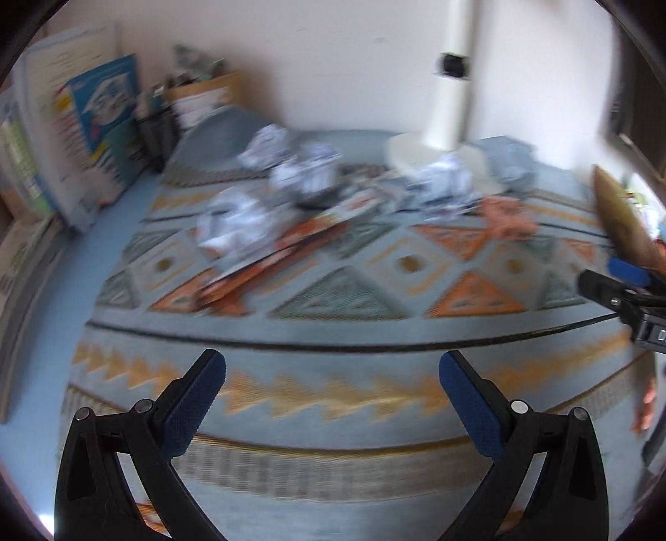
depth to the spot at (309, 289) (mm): 178
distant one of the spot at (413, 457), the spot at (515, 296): spot at (515, 296)
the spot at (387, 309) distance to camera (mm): 166
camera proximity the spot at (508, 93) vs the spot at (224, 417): spot at (224, 417)
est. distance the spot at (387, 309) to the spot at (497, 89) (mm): 384
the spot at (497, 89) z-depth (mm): 244
